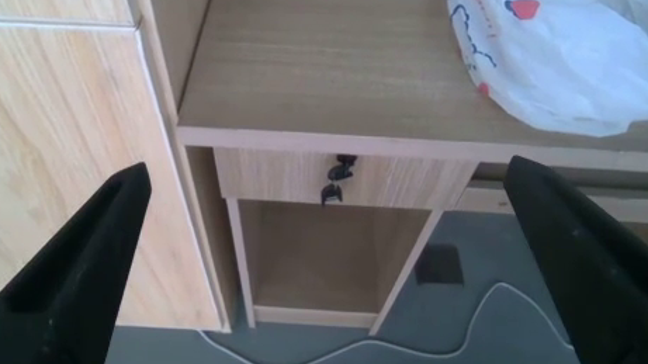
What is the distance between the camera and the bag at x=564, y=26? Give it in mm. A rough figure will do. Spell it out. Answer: four hundred thirty-seven millimetres
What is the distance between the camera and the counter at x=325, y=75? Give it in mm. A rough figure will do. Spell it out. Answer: five hundred fifteen millimetres
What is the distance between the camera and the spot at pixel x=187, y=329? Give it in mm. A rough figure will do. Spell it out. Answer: one thousand thirty-seven millimetres
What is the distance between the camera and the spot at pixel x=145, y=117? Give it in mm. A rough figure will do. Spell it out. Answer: four hundred forty-nine millimetres
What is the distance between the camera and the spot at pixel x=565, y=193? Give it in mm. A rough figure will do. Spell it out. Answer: one hundred fifteen millimetres
